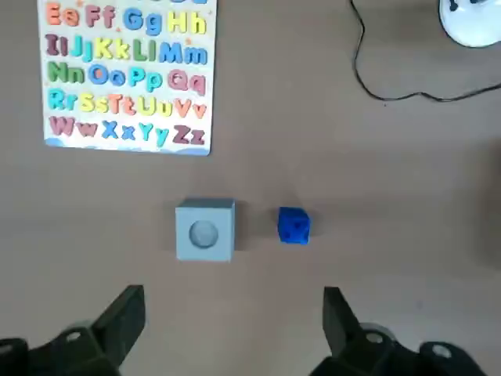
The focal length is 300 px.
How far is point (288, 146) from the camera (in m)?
0.546
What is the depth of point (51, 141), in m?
0.548
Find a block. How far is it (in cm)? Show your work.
Position in the image: (204, 219)
Opposite edges: (205, 198), (205, 260)
Size in pixels = 260 − 198 = 62 px
Real size ≈ 10.7 cm
Distance = focal length × real size ÷ size in pixels = 300 × 10.7 ÷ 62 = 51.8 cm
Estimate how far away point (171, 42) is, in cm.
51.3
